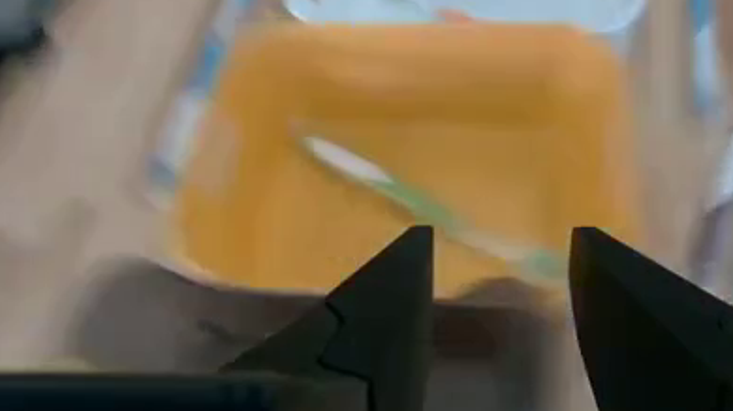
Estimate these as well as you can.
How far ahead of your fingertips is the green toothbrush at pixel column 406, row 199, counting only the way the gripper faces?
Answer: 21.9 cm.
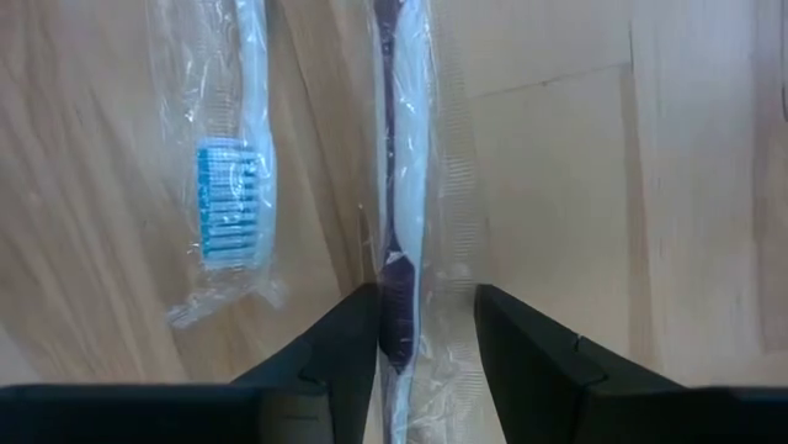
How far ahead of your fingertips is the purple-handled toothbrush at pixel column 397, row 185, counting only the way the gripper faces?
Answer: 0.9 cm.
